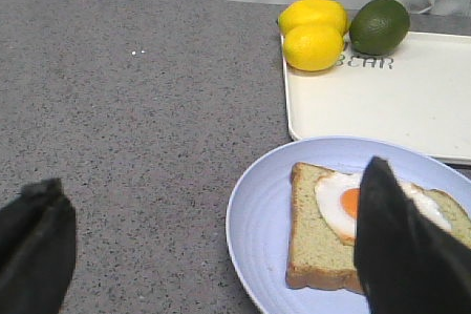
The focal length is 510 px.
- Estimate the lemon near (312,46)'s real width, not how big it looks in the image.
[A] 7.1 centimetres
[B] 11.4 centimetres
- [A] 7.1 centimetres
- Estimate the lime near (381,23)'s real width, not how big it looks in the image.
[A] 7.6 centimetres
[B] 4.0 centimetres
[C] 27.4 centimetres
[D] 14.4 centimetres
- [A] 7.6 centimetres
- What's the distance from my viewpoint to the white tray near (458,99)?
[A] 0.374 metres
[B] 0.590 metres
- [B] 0.590 metres
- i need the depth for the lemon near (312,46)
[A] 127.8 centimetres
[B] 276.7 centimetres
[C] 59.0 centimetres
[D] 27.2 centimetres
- [C] 59.0 centimetres
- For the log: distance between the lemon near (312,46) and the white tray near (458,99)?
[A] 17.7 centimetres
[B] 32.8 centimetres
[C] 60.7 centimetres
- [A] 17.7 centimetres
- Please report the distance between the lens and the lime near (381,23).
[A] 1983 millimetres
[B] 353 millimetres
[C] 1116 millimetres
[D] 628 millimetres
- [D] 628 millimetres
